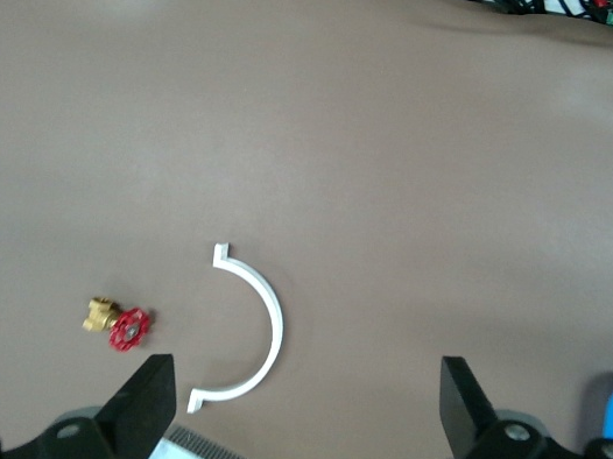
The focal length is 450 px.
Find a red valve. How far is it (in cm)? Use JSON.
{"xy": [128, 330], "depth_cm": 51.3}
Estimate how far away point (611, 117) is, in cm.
50.6
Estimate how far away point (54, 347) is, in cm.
55.7
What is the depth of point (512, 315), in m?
0.512
